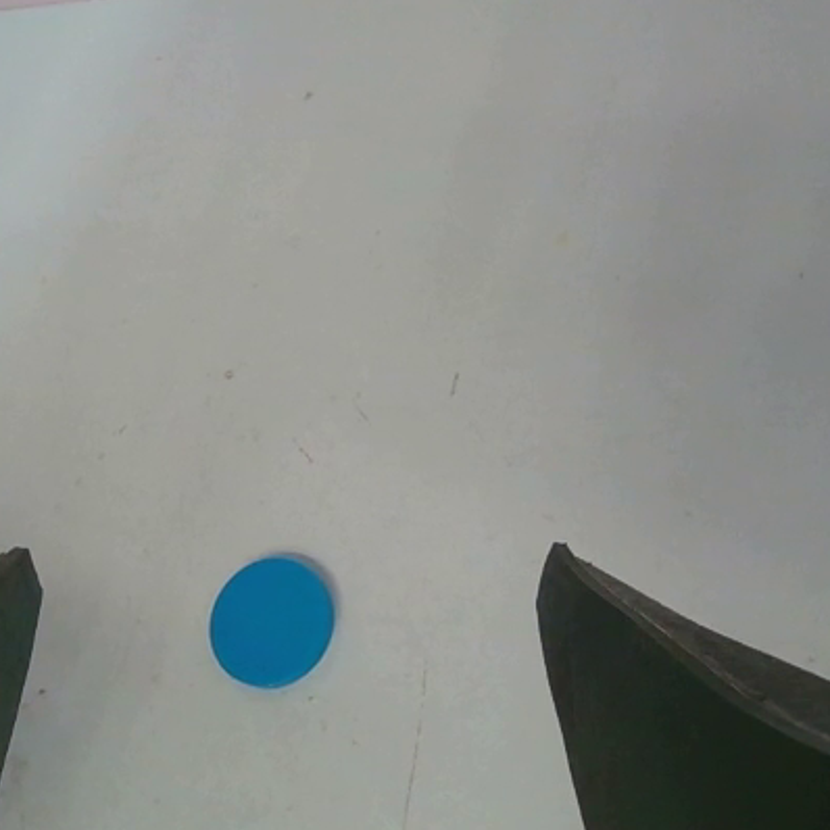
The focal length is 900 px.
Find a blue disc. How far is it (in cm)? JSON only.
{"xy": [276, 605], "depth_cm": 34.6}
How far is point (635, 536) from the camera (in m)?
0.30
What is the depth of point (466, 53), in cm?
42.6
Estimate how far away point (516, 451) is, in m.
0.33
